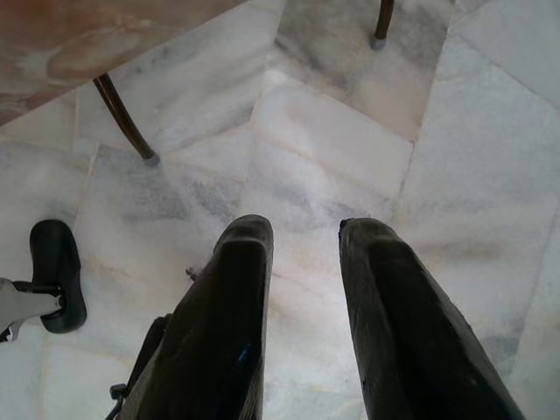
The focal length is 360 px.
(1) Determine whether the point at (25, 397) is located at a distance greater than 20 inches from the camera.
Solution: Yep.
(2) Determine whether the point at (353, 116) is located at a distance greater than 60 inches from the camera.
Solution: Nope.
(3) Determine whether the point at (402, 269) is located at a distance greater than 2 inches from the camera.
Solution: Yep.
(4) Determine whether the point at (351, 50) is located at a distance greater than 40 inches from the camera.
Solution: Nope.
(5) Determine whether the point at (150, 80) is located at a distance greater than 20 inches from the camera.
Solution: Yep.
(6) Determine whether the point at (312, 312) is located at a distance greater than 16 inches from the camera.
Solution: Yep.
